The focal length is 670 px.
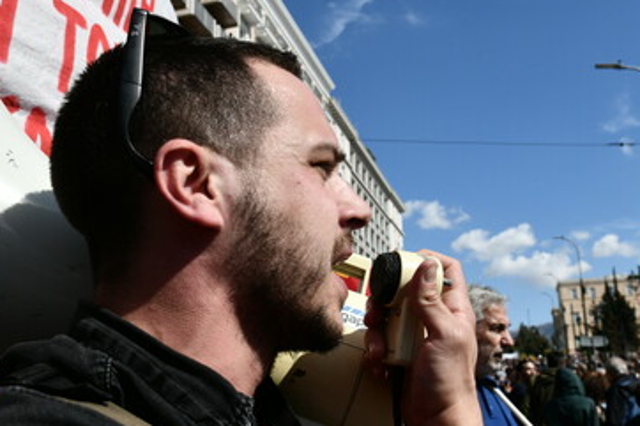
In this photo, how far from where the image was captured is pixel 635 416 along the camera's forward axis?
6.15 m

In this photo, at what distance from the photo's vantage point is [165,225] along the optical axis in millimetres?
1027

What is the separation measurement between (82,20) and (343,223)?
1126 millimetres

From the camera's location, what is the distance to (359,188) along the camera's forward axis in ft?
216

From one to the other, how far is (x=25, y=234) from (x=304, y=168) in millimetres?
472

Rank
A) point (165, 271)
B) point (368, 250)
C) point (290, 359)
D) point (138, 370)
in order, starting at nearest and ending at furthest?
point (138, 370) < point (165, 271) < point (290, 359) < point (368, 250)

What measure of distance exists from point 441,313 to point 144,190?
51 centimetres

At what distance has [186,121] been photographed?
105 cm

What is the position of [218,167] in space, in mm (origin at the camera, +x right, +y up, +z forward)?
(-158, 71, 1046)

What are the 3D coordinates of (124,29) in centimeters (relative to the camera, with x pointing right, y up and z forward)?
(-61, 58, 212)

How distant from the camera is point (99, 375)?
2.50ft

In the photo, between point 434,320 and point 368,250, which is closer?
point 434,320

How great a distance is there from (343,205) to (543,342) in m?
64.0

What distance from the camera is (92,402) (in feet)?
2.42

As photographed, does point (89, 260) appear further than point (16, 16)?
No

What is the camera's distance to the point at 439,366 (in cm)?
105

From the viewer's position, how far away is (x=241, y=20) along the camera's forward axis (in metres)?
37.9

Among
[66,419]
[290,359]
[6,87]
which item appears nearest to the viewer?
[66,419]

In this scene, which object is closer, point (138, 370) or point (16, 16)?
point (138, 370)

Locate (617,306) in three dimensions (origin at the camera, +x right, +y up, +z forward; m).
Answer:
(19.72, -6.21, 44.85)

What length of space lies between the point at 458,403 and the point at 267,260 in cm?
37

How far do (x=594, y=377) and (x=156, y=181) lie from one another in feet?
33.4

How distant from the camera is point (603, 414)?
30.0ft
